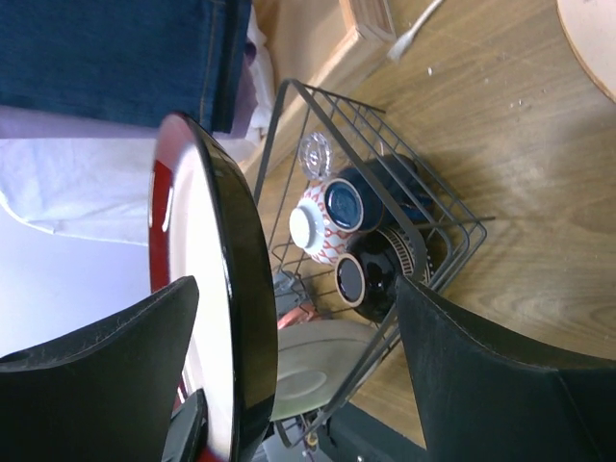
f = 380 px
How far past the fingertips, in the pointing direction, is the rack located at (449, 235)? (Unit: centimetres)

14.9 centimetres

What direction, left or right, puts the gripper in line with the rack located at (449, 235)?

right

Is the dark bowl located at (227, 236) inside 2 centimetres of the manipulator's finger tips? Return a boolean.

false

